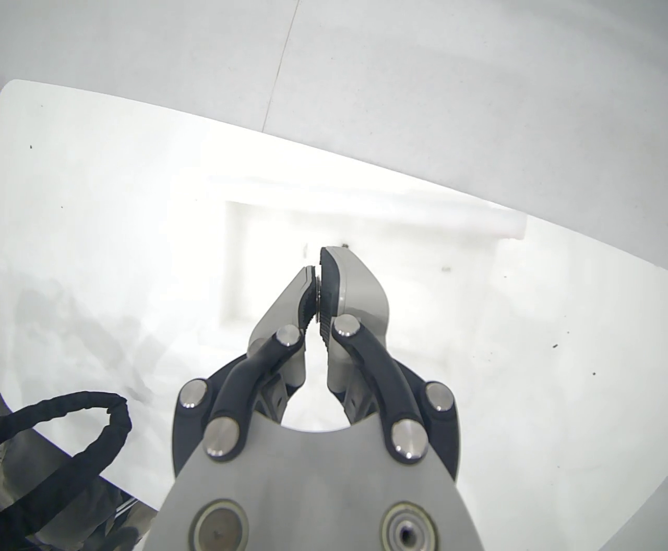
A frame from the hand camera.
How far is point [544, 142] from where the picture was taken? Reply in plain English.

Point [544, 142] lies at roughly 0.687 meters from the camera.

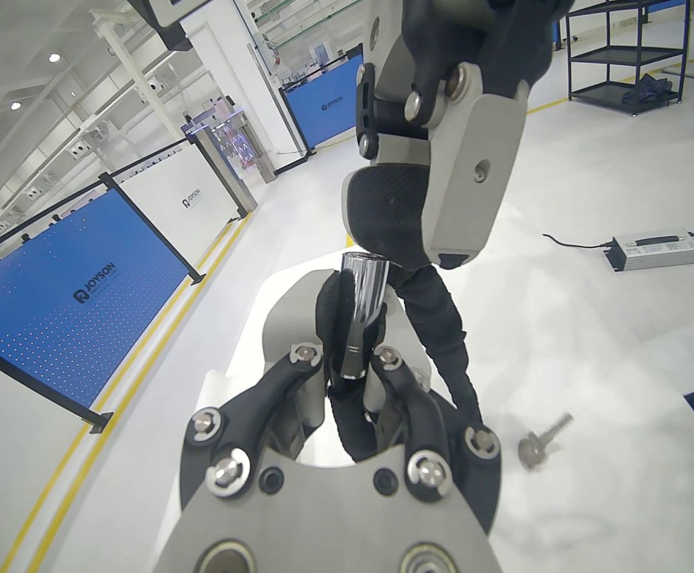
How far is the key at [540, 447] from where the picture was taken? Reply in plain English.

The key at [540, 447] lies at roughly 0.247 meters from the camera.

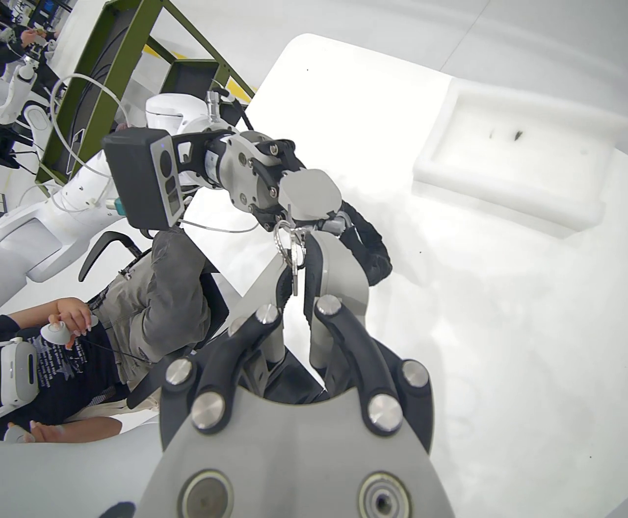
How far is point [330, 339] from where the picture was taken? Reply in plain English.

Point [330, 339] lies at roughly 0.084 meters from the camera.

